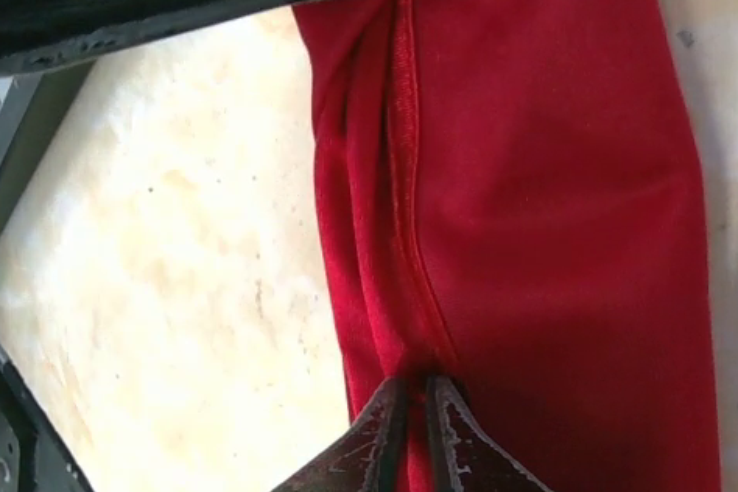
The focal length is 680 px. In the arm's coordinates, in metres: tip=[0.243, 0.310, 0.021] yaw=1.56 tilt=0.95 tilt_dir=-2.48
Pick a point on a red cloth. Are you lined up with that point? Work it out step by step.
Red cloth: pixel (509, 200)
Spot straight below the gripper: (444, 382)
Error right in the image ≈ 0.023 m
Error up in the image ≈ 0.043 m
Image right, in the arm's axes = (cos(yaw), sin(yaw)) = (cos(1.56), sin(1.56)) = (0.011, 1.000)
Image up, in the arm's axes = (-sin(yaw), cos(yaw)) = (-1.000, 0.011)
Move = error right × image right + error up × image up = 0.023 × (0.011, 1.000) + 0.043 × (-1.000, 0.011) = (-0.043, 0.023) m
Target = tip + move = (0.243, 0.310) + (-0.043, 0.023) = (0.200, 0.333) m
Length of the move = √((-0.043)² + 0.023²) = 0.049 m
Lined up (within 0.02 m)? 0.049 ≥ 0.02, so no
